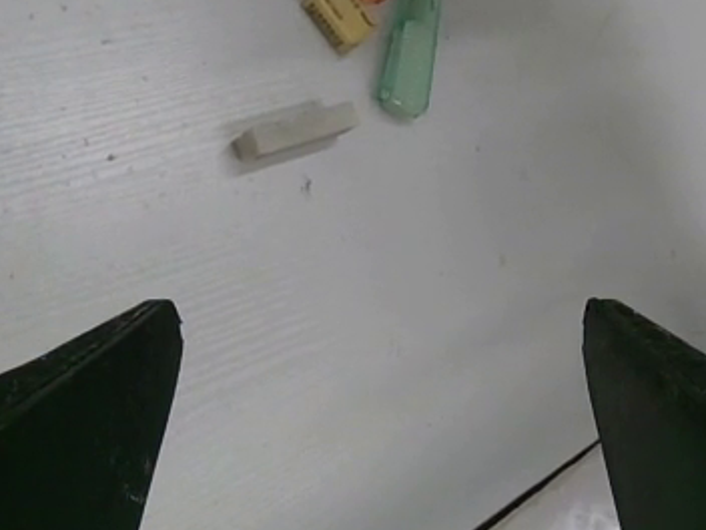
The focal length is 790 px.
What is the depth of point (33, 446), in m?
0.092
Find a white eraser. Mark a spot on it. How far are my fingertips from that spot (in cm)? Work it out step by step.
Where the fingertips would meet: pixel (375, 315), depth ≈ 14.9 cm
White eraser: pixel (317, 123), depth ≈ 35.0 cm
Forward = object depth - fingertip depth = 35.0 - 14.9 = 20.1 cm
Right of the fingertips ≈ -3.4 cm
Down from the fingertips ≈ -6.4 cm
Total distance = √(forward² + right² + down²) = √(20.1² + (-3.4)² + (-6.4)²) = 21.4 cm
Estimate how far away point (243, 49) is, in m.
0.356
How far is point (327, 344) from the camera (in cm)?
35.4
